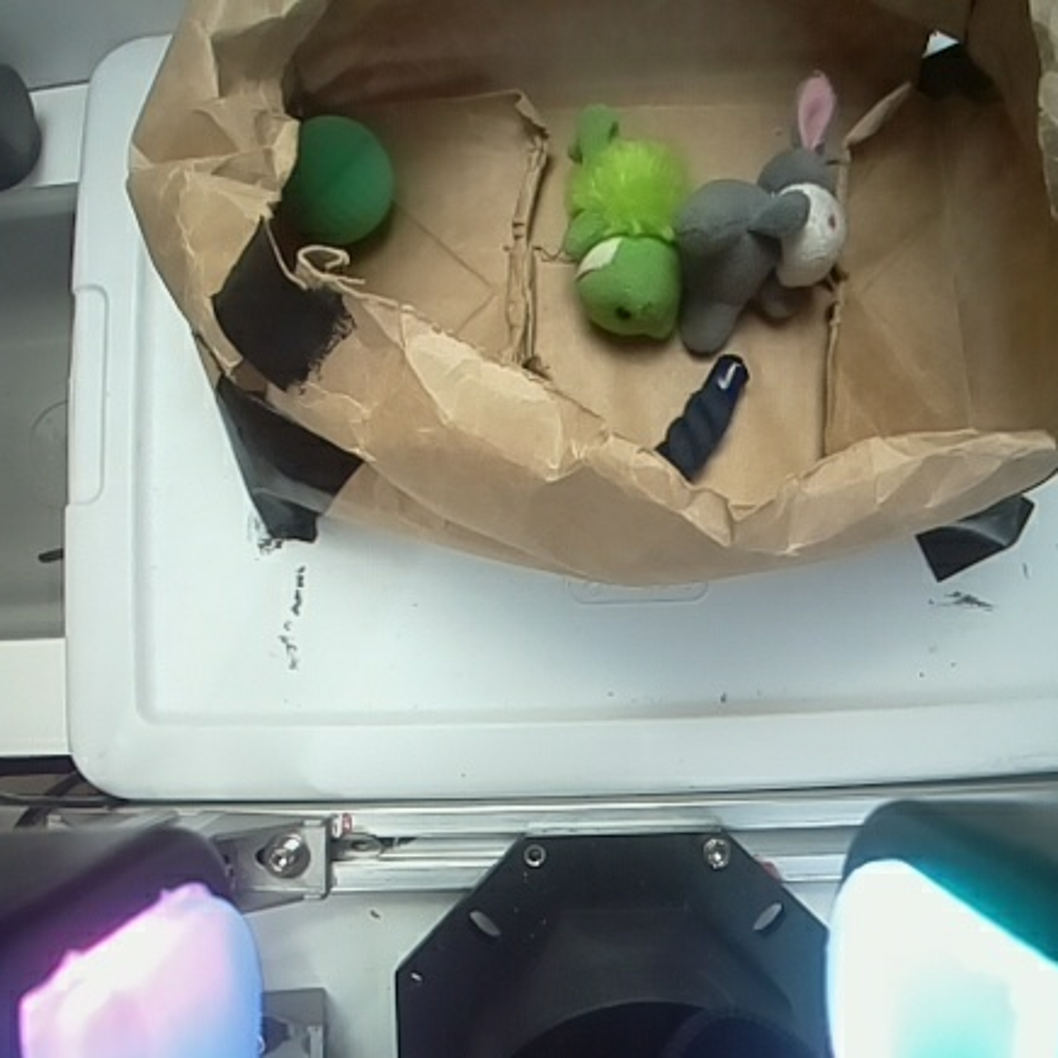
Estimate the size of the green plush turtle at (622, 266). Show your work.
Actual size ~ 5.9 cm
Edges: (618, 333), (631, 142)
Size in the image = sqrt((631 - 618)**2 + (333 - 142)**2) = 191 px
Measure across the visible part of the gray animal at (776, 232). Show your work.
Actual size ~ 4.3 cm
Edges: (724, 180), (822, 278)
Size in the image = sqrt((822 - 724)**2 + (278 - 180)**2) = 139 px
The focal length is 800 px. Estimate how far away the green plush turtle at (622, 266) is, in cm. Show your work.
Distance from the camera = focal length * actual size / size in the image = 800 * 5.9 / 191 = 24.7 cm
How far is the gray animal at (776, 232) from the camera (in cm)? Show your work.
Distance from the camera = focal length * actual size / size in the image = 800 * 4.3 / 139 = 24.7 cm
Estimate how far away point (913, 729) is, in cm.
27.5
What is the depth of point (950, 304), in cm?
28.2
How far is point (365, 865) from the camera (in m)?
0.277
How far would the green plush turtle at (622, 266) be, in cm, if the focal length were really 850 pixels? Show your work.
Distance from the camera = focal length * actual size / size in the image = 850 * 5.9 / 191 = 26.3 cm
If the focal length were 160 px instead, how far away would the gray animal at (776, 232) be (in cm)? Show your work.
Distance from the camera = focal length * actual size / size in the image = 160 * 4.3 / 139 = 4.9 cm
